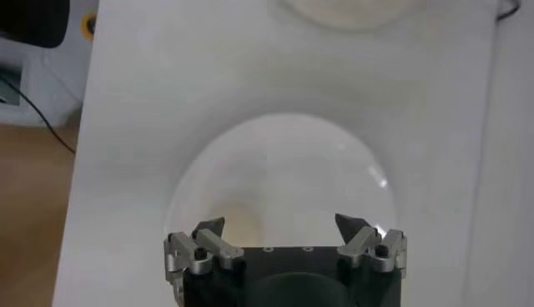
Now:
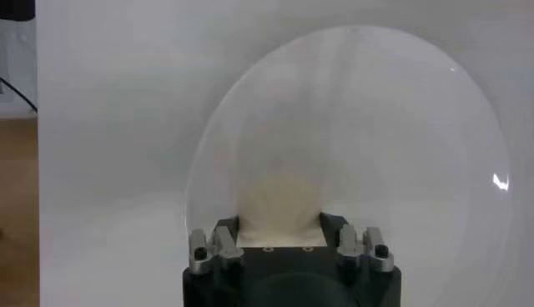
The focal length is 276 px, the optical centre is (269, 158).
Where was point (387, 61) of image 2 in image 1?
[314, 134]
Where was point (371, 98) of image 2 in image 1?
[303, 156]
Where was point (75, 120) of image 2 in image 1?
[101, 153]
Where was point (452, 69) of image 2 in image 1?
[358, 143]
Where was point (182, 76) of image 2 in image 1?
[176, 130]
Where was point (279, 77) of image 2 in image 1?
[240, 138]
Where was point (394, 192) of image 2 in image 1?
[316, 222]
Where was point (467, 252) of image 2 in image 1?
hidden
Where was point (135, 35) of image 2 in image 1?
[149, 101]
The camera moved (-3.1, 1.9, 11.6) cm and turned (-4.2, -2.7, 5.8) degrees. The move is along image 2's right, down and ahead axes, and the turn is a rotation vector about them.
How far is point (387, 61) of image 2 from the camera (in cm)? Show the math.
Same point in image 1: (314, 134)
Lens distortion: small
Without the rotation = (314, 134) rotated by (4.2, 2.7, -5.8) degrees = (324, 108)
Disparity in x = 324 - 387 = -63 px
Pixels from centre = 324 - 269 = 55 px
Depth = (focal length * move right - pixels from centre * move ahead) / disparity = (276 * (-3.1) - 55 * 11.6) / (-63) = (-855.6 - 638) / (-63) = -1493.6 / (-63) = 23.7 cm
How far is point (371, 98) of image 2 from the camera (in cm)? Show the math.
Same point in image 1: (303, 156)
Lens distortion: small
Without the rotation = (303, 156) rotated by (4.2, 2.7, -5.8) degrees = (315, 132)
Disparity in x = 315 - 371 = -56 px
Pixels from centre = 315 - 269 = 46 px
Depth = (focal length * move right - pixels from centre * move ahead) / disparity = (276 * (-3.1) - 46 * 11.6) / (-56) = (-855.6 - 533.6) / (-56) = -1389.2 / (-56) = 24.8 cm
